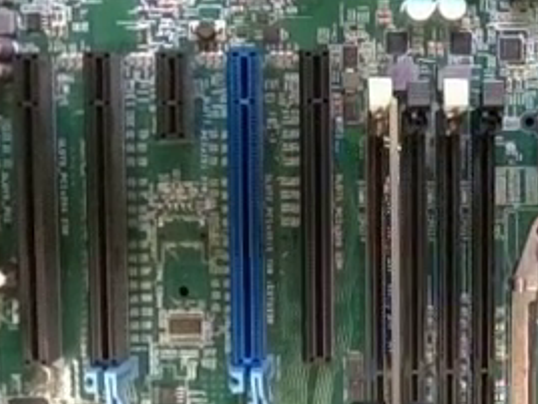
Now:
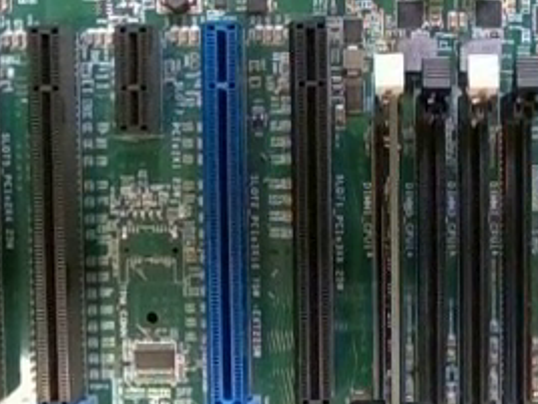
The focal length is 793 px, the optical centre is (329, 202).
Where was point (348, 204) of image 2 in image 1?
[345, 198]
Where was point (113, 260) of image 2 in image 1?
[151, 244]
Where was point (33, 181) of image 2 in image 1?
[86, 179]
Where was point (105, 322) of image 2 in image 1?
[144, 295]
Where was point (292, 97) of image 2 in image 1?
[300, 111]
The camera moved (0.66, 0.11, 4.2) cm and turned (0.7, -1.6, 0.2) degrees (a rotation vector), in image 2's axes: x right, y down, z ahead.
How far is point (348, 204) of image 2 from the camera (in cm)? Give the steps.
Match in image 1: (345, 198)
Lens distortion: small
Corrected for the turn = (345, 198) rotated by (-0.7, 1.6, -0.2) degrees = (367, 208)
Disparity in x = 367 - 348 = 19 px
Pixels from centre = 367 - 329 = 38 px
Depth = (focal length * move right - pixels from centre * move ahead) / disparity = (793 * 0.66 - 38 * 4.2) / 19 = (523.38 - 159.6) / 19 = 363.78 / 19 = 19.1 cm
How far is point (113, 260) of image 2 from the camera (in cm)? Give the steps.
Match in image 1: (151, 244)
Lens distortion: small
Corrected for the turn = (151, 244) rotated by (-0.7, 1.6, -0.2) degrees = (174, 254)
Disparity in x = 174 - 113 = 61 px
Pixels from centre = 174 - 329 = -155 px
Depth = (focal length * move right - pixels from centre * move ahead) / disparity = (793 * 0.66 - (-155) * 4.2) / 61 = (523.38 - (-651)) / 61 = 1174.38 / 61 = 19.3 cm
